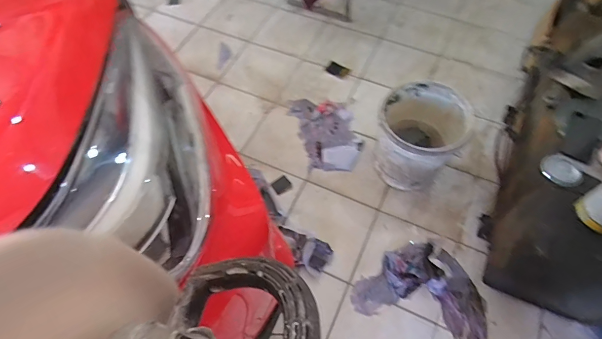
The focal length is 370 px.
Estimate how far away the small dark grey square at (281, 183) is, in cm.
144.1
